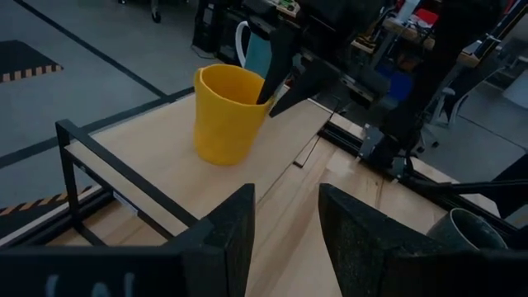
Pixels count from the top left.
1. Pulling a blind down over this picture from the top, which disappears first: the orange-yellow mug at x=227, y=111 or the pale teal-white mug at x=257, y=50?
the pale teal-white mug
2. If the orange-yellow mug at x=227, y=111 and the pale teal-white mug at x=257, y=50 were towed in a line straight toward the camera, would the pale teal-white mug at x=257, y=50 be in front?
no
3. Using screen coordinates where y increases downward, is the dy needed to move a cursor from the pale teal-white mug at x=257, y=50 to the orange-yellow mug at x=227, y=111 negative or positive?
positive
4. If this image were spun half a turn, would the gripper appear right of the orange-yellow mug at x=227, y=111?
no
